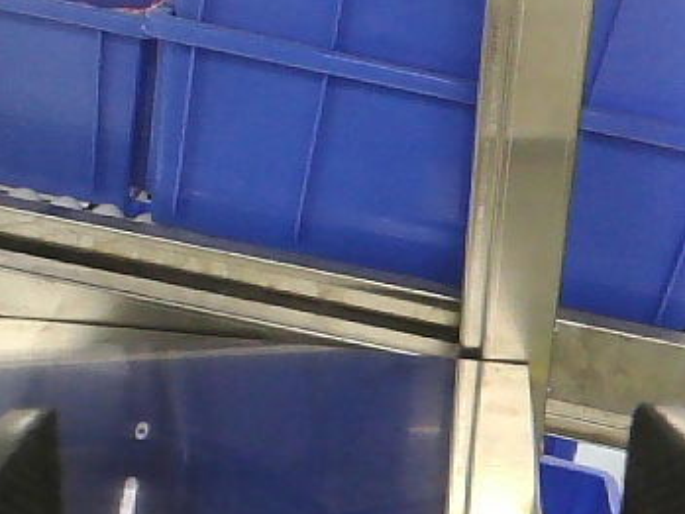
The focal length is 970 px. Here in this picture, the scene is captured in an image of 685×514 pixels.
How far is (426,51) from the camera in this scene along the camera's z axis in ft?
2.34

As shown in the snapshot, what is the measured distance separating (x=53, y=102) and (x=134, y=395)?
291 mm

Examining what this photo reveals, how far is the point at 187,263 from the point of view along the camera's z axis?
2.463 ft

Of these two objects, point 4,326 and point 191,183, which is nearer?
point 4,326

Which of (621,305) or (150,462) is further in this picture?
(621,305)

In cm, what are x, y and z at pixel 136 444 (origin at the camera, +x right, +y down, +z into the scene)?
(-12.4, 11.3, 59.0)

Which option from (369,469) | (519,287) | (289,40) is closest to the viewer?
(369,469)

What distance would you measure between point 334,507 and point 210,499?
0.07 meters

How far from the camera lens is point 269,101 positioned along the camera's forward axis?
2.424ft

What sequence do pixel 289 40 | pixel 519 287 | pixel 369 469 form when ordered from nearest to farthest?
pixel 369 469 < pixel 519 287 < pixel 289 40

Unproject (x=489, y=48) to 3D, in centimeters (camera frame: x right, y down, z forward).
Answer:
(9.3, -13.2, 61.3)

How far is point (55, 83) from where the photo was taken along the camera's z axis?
0.80 metres

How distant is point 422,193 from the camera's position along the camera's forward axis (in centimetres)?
75.4

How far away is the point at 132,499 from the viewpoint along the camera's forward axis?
0.54m

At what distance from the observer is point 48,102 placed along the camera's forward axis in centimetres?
80.5

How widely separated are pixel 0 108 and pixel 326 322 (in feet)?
1.09

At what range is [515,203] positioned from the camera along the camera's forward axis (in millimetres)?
647

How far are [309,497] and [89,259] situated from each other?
0.30 m

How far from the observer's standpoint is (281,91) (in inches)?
28.90

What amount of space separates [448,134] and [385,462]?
26.5 centimetres

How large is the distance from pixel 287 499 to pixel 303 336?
0.632 feet

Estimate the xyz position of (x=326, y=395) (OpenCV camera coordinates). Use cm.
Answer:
(-1.0, 9.2, 65.0)
